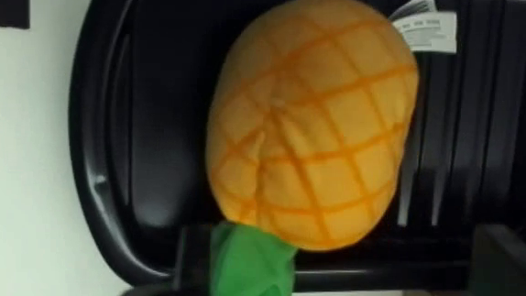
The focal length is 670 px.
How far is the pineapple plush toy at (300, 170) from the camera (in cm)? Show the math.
Physical size ≈ 7.5 cm
Edge pixels: (207, 149), (394, 192)
Size in the image = √((394 - 207)² + (192 - 149)²) = 192 px
Distance = focal length · physical size / size in the image = 670 · 7.5 / 192 = 26.2 cm
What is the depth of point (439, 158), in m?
0.333
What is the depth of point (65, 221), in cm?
31.3
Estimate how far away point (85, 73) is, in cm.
27.1
